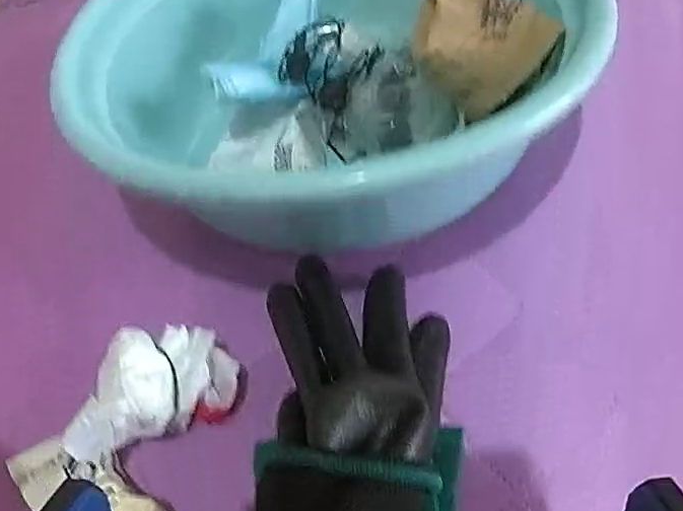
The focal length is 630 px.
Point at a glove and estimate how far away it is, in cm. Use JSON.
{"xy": [346, 486], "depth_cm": 19.4}
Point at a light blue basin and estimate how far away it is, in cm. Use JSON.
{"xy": [132, 101], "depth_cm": 30.1}
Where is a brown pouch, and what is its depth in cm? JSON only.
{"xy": [482, 42], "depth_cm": 25.9}
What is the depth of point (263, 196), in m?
0.199
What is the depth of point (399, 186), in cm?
19.9
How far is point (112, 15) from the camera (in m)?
0.296
